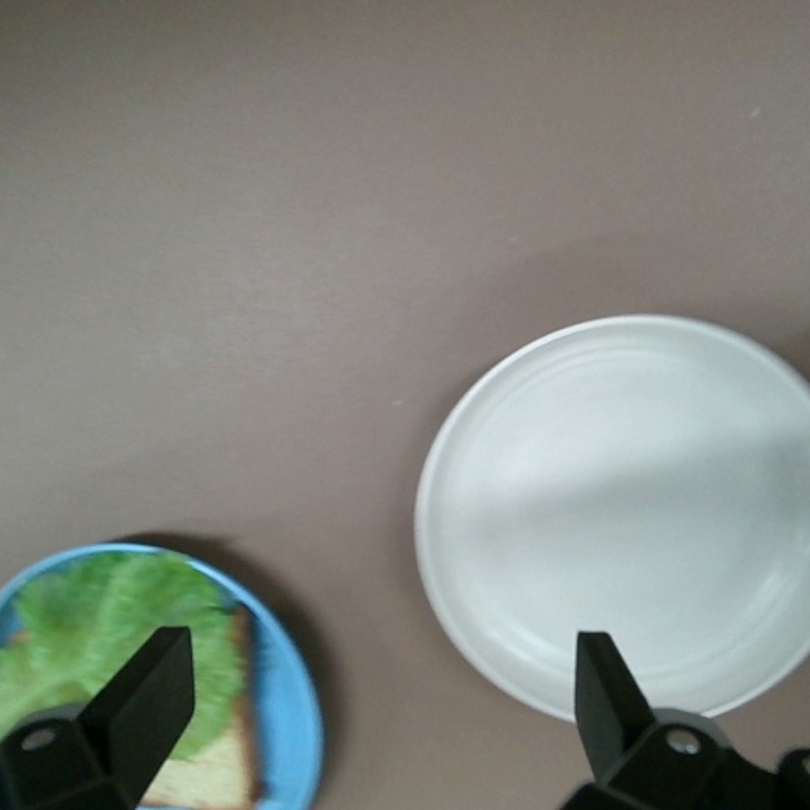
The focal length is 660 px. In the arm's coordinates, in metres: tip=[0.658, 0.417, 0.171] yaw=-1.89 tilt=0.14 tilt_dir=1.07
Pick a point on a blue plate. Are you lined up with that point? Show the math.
Blue plate: pixel (286, 701)
Going straight down, the gripper lands at: (454, 499)
Gap right in the image ≈ -0.093 m
Gap up in the image ≈ -0.114 m
Image right, in the arm's axes = (cos(yaw), sin(yaw)) = (cos(-1.89), sin(-1.89)) = (-0.314, -0.949)
Image up, in the arm's axes = (-sin(yaw), cos(yaw)) = (0.949, -0.314)
Move = gap right · image right + gap up · image up = -0.093 · (-0.314, -0.949) + (-0.114) · (0.949, -0.314) = (-0.079, 0.124) m
New position = tip + move = (0.658, 0.417) + (-0.079, 0.124) = (0.579, 0.541) m
Length of the move = √((-0.079)² + 0.124²) = 0.147 m
Lined up (within 0.02 m)? 0.147 ≥ 0.02, so no
